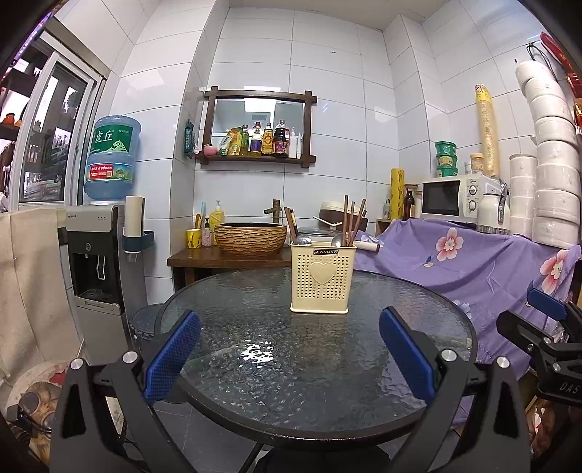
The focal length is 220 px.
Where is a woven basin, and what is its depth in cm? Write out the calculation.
Pixel: (239, 238)
Edge pixels: (215, 238), (285, 239)
Apparent size = sqrt((285 - 215)**2 + (239 - 238)**2) = 70 px
Actual size ~ 34.9 cm
Depth = focal length * actual size / apparent size = 220 * 34.9 / 70 = 109.7 cm
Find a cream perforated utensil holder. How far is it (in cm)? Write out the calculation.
Pixel: (322, 270)
Edge pixels: (292, 278), (351, 279)
Apparent size = sqrt((351 - 292)**2 + (279 - 278)**2) = 59 px
Actual size ~ 13.2 cm
Depth = focal length * actual size / apparent size = 220 * 13.2 / 59 = 49.2 cm
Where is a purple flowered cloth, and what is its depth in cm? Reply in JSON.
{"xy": [411, 257], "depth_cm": 100.7}
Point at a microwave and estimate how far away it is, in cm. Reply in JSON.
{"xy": [451, 197], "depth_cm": 92.8}
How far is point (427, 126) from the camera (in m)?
1.140
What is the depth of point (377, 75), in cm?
137.5
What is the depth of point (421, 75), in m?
1.061
